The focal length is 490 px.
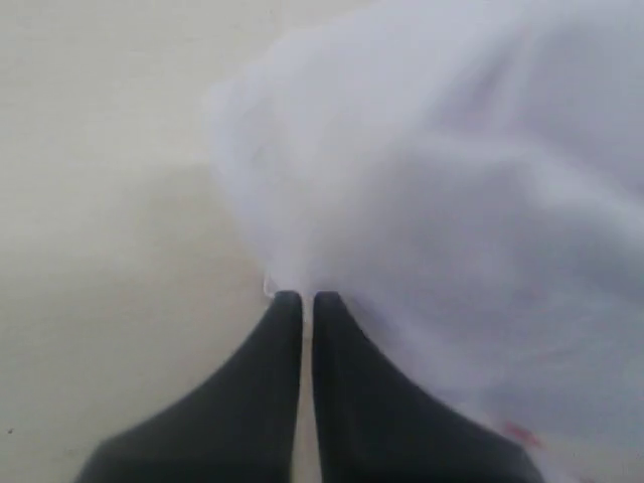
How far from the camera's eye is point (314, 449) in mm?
244

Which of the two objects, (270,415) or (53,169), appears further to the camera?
(53,169)

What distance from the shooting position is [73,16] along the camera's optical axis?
314 millimetres

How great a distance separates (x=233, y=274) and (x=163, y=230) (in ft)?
0.15

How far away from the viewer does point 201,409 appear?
0.214 feet

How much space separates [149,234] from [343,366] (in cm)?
22.2

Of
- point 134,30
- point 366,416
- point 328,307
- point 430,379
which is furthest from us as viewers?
point 134,30

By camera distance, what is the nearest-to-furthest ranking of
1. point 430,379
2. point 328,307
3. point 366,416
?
point 366,416 < point 328,307 < point 430,379

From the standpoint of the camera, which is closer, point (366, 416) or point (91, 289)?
point (366, 416)

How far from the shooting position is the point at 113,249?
0.26 meters

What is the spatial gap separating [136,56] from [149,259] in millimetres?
141

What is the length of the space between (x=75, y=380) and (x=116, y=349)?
0.02 metres

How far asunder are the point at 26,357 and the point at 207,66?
219 millimetres

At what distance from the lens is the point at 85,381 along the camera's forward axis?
9.11 inches

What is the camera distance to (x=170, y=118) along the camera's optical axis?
318 mm

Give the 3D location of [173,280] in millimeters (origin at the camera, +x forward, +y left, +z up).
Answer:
(273, 81, -34)

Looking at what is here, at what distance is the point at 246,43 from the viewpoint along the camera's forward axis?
38.0cm

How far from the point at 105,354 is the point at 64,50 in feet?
0.60

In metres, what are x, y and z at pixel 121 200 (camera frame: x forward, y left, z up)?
(0.278, 0.111, 0.010)

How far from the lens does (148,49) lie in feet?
1.09

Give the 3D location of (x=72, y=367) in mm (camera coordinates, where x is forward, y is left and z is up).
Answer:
(231, 114, -69)

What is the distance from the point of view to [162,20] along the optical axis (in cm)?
35.0
